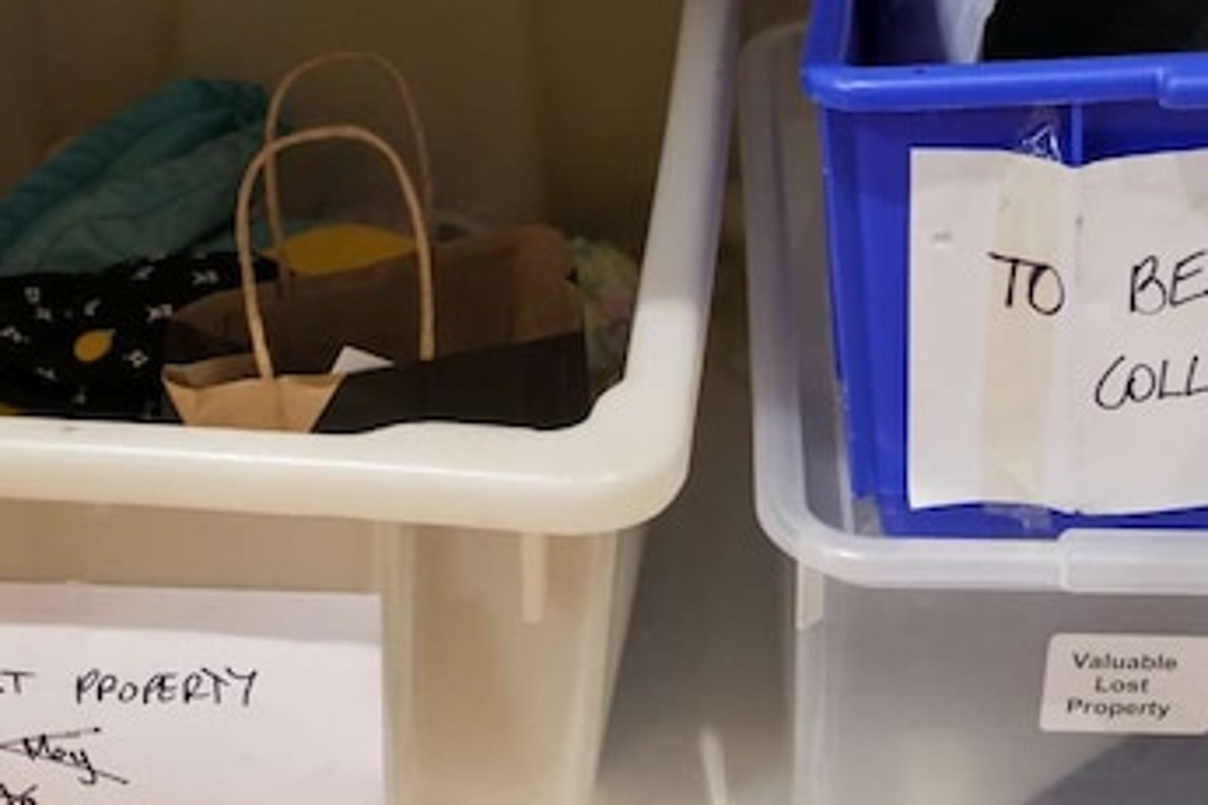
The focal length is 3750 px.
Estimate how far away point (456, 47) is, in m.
1.670
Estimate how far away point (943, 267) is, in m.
1.197
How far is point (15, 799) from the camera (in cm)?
127.9
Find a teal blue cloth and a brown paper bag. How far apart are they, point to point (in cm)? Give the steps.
Teal blue cloth: pixel (127, 187), depth ~ 154.8 cm
Brown paper bag: pixel (397, 320), depth ~ 145.5 cm
Offset in the image plane ~ 13.2 cm
Depth offset = 154.8 - 145.5 = 9.3 cm
Distance = sqrt(offset in the image plane**2 + depth offset**2) = sqrt(13.2**2 + 9.3**2) = 16.1 cm
